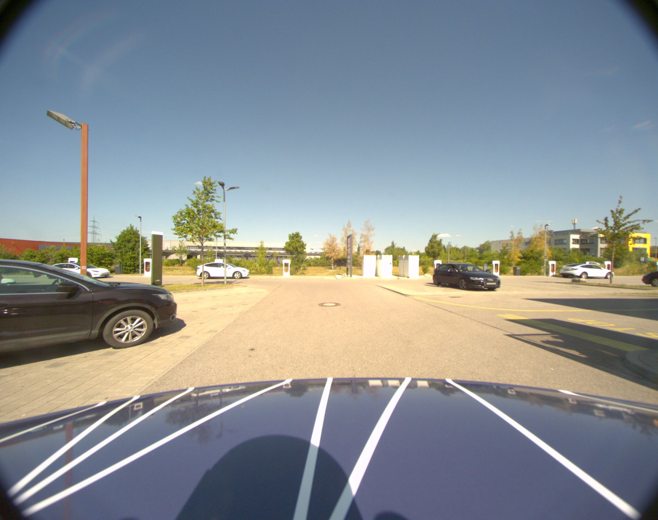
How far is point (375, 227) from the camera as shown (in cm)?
4232

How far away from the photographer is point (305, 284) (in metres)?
16.9

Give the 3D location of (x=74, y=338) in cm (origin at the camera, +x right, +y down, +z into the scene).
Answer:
(-402, 119, 363)

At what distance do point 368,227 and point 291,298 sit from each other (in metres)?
33.3

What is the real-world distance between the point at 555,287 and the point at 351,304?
45.4 feet

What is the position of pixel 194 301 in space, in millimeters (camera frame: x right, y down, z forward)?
(-5711, 1620, 9698)

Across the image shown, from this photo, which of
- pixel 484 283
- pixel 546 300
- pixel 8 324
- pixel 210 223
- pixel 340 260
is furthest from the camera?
pixel 340 260

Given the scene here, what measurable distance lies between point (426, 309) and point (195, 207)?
1219 centimetres

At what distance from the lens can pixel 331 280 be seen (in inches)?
817

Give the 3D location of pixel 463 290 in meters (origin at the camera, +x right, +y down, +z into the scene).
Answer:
(6.99, 1.47, 12.08)

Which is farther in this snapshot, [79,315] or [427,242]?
[427,242]

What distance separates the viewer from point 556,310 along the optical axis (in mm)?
7496

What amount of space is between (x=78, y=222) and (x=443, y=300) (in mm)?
13128

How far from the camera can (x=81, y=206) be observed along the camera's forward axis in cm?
740

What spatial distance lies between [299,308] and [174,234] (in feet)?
27.2

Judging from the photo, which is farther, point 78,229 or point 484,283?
point 484,283

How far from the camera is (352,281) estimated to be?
18945mm

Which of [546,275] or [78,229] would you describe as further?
[546,275]

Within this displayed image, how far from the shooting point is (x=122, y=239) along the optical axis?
1079 inches

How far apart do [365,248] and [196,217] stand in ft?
109

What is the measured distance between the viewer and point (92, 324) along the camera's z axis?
3.79 meters

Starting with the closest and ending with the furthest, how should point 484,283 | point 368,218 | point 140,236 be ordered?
point 484,283, point 140,236, point 368,218

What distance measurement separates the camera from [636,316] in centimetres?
671
